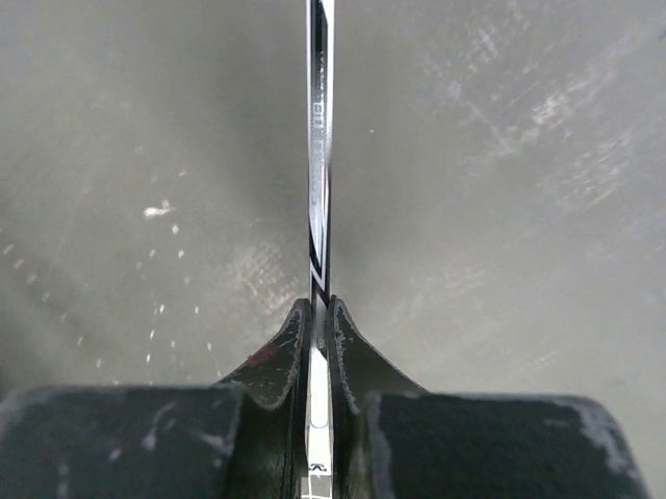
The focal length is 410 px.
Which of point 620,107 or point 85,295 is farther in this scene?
point 85,295

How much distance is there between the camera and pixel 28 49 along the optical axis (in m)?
0.154

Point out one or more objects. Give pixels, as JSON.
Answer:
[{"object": "thin racket shaft", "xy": [317, 157]}]

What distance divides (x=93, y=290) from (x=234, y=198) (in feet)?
0.298

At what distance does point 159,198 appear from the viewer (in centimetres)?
17.1

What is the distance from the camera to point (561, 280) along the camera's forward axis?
0.159 m

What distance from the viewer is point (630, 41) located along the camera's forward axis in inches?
4.94

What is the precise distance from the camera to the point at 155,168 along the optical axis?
0.543 ft

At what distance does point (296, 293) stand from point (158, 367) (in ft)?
0.293

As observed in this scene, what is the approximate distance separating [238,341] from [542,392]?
14.1cm

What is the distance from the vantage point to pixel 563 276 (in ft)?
0.520

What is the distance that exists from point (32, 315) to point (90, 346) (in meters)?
0.033

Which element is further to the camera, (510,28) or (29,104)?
(29,104)

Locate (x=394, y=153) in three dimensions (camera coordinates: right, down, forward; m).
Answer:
(0.023, -0.037, 0.150)

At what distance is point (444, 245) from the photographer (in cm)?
16.1

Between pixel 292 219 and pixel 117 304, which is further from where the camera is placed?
pixel 117 304

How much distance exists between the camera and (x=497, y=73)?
0.441 ft

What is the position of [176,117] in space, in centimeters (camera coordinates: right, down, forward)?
(-6.0, -5.2, 15.6)
